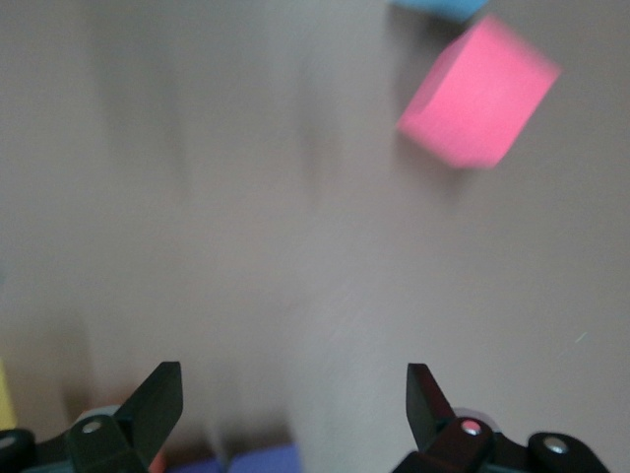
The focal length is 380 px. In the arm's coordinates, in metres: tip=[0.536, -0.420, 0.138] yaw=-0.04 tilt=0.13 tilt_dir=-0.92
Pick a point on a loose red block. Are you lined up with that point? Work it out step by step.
Loose red block: pixel (478, 92)
Spot straight below the gripper: (290, 285)
Gap right in the image ≈ 0.119 m
Gap up in the image ≈ 0.135 m
Image right, in the arm's axes = (cos(yaw), sin(yaw)) = (cos(-0.04), sin(-0.04)) = (0.999, -0.040)
Image up, in the arm's axes = (-sin(yaw), cos(yaw)) = (0.040, 0.999)
Move = gap right * image right + gap up * image up = 0.119 * (0.999, -0.040) + 0.135 * (0.040, 0.999) = (0.124, 0.130) m
Goal = tip + move = (0.536, -0.420) + (0.124, 0.130) = (0.660, -0.290) m
Length of the move = sqrt(0.124^2 + 0.130^2) = 0.180 m
Lined up (within 0.02 m)? 0.180 >= 0.02, so no
